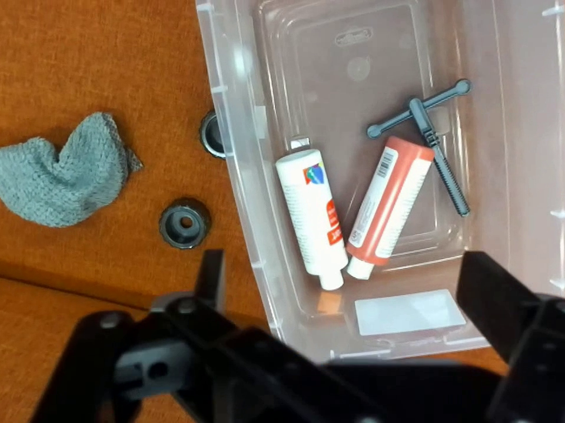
> What distance is the white bottle at 311,211 from the camera at? Give it in centimetres. No need to be exact. Just the number.
49
> Now determine: the surface at 106,210 or the red bottle at 392,200, which is farther from the camera?
surface at 106,210
> what is distance of the grey towel at 59,176 to the camera
Give it in centimetres. No need to be exact. Just the number.
47
> How far would I have to move to get from the grey T-handled screw at 438,146 to the red bottle at 392,200 in a straight line? Give it in centimetres. No need to be exact. Just the number.
8
> Is the grey T-handled screw at 438,146 out past 100 centimetres from the camera? (Y/N)
N
> Can you tell if the surface at 527,50 is more than 80 centimetres away from the camera? (Y/N)
N
